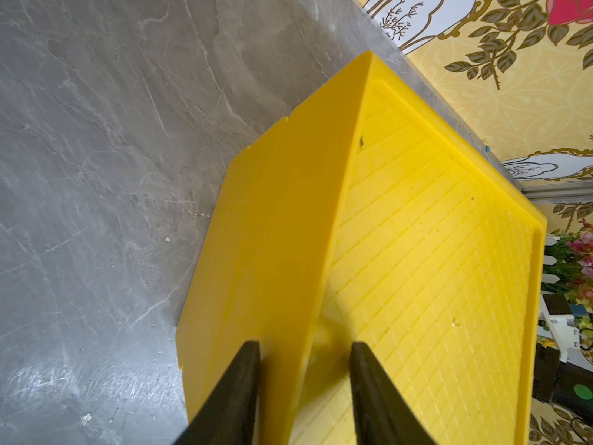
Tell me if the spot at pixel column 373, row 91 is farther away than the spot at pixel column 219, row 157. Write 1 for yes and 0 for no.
0
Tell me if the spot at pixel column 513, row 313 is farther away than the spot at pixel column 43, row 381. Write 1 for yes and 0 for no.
0
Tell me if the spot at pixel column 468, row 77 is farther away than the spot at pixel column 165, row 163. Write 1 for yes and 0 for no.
1
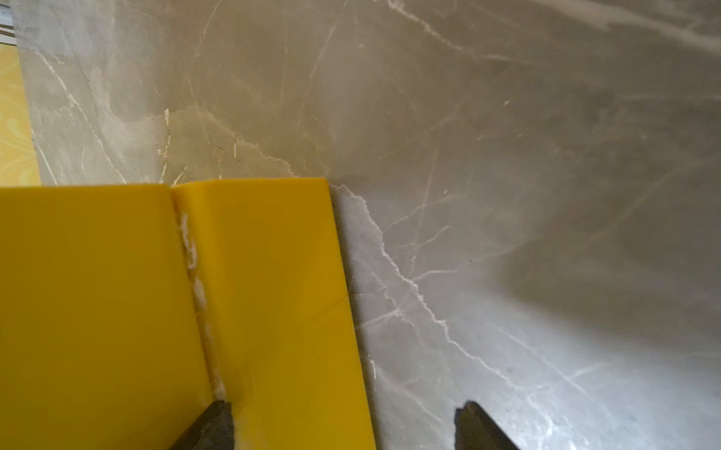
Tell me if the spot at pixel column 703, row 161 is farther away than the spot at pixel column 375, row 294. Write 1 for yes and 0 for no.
0
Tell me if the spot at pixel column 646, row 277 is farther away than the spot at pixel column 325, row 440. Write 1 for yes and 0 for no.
0
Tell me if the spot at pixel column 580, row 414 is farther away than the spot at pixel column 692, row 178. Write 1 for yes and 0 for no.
1
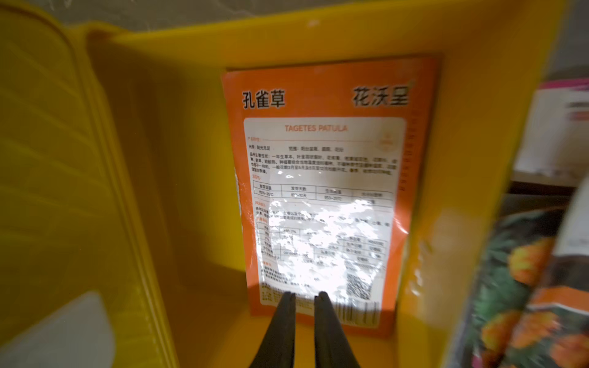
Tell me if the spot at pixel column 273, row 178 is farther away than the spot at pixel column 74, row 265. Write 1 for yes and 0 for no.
1
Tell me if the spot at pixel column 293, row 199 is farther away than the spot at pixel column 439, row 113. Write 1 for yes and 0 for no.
1
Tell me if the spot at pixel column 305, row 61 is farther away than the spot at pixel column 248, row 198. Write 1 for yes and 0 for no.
0
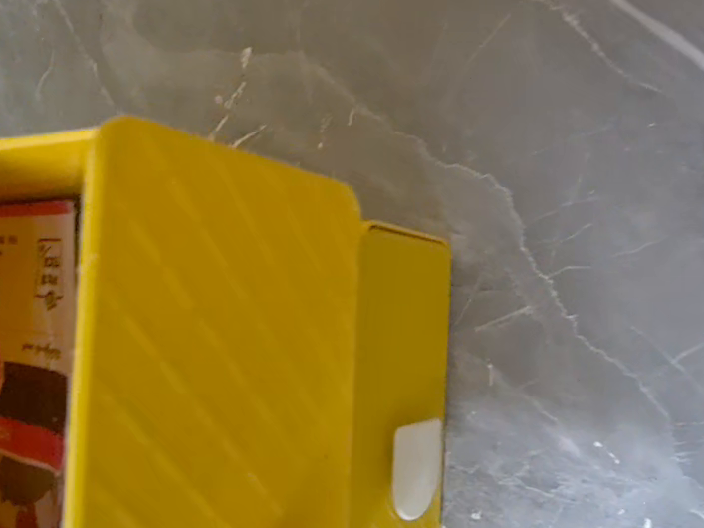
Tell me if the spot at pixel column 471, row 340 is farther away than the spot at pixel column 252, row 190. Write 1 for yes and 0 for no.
1
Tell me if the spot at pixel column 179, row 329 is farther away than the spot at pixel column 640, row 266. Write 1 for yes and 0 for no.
0
